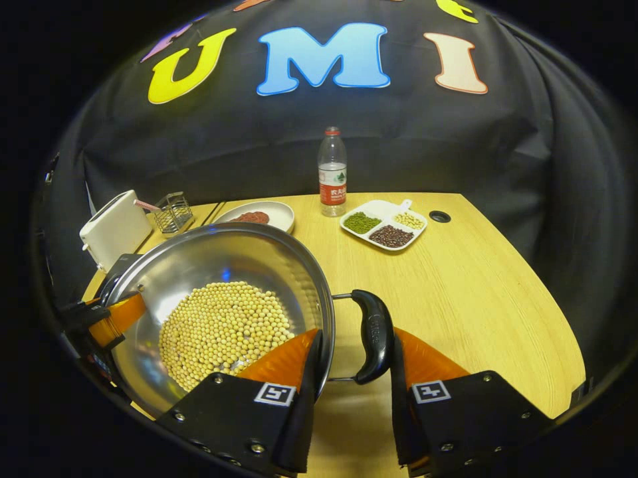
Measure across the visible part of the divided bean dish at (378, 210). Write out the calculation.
Physical size ≈ 18.6 cm
Edges: (340, 225), (426, 225)
Size in the image = 426 - 340 = 86 px
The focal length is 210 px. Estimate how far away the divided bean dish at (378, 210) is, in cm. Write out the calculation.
Distance = focal length × physical size / size in the image = 210 × 18.6 / 86 = 45.4 cm
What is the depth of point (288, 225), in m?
0.447
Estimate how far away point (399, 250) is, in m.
0.396
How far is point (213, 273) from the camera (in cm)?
22.0
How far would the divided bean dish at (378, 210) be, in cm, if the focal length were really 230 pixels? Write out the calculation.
Distance = focal length × physical size / size in the image = 230 × 18.6 / 86 = 49.7 cm
